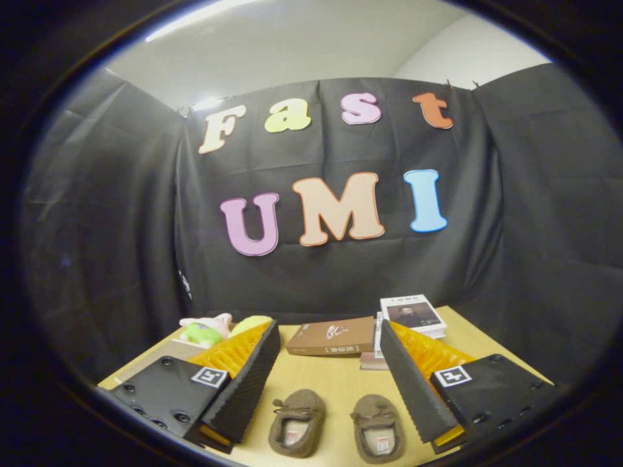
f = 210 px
Between the black cloth wall at (x=339, y=273) and the worktop at (x=333, y=379), the one that lies farther from the camera is the black cloth wall.
A straight line from the brown book at (x=331, y=338) to the black cloth wall at (x=339, y=273) would be forty-one centimetres long.
The distance from the camera to the plush toy at (x=206, y=329) comes out to sixty-two centimetres.
The distance from the camera to the point at (x=215, y=137) comes out to one hundred four centimetres.
In camera coordinates, the brown book at (x=331, y=338) has a depth of fifty-seven centimetres.
Comparing the point at (x=279, y=317) with the white-covered book at (x=413, y=314), the nearer to the camera is the white-covered book at (x=413, y=314).
Of the point at (x=390, y=207) and the point at (x=331, y=371), the camera is farther from the point at (x=390, y=207).
From the worktop at (x=333, y=379) to the point at (x=279, y=317) it is sixty-two centimetres.
